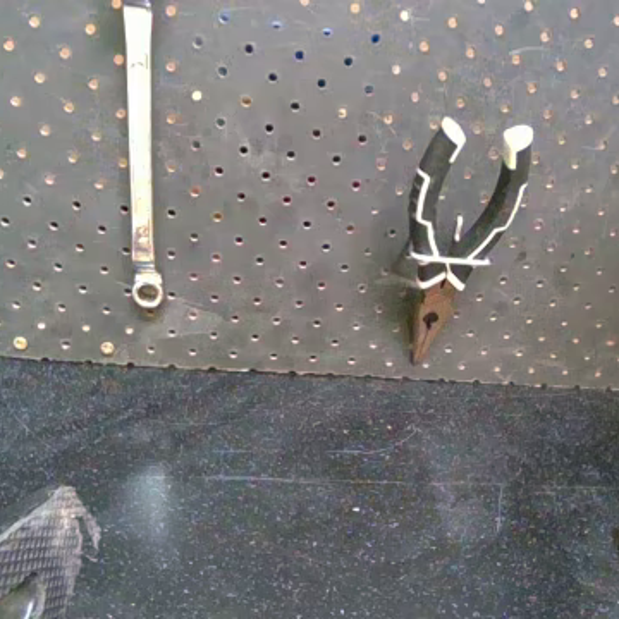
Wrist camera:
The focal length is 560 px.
The slim wrench at pixel <138, 95> — how much sideways and how much up or down to line up, in centimeters? Answer: 11.5 centimeters to the left / 4.6 centimeters up
Do we move right or left to line up with the pliers at pixel <444, 269>? Answer: right
How much distance separates the camera from the slim wrench at pixel <138, 95>, in centimeters? Answer: about 28.2 centimeters
How far forward, along the gripper's axis, is the pliers at pixel <444, 269> from the tips of the jaws, in centimeters? Answer: about 22.9 centimeters
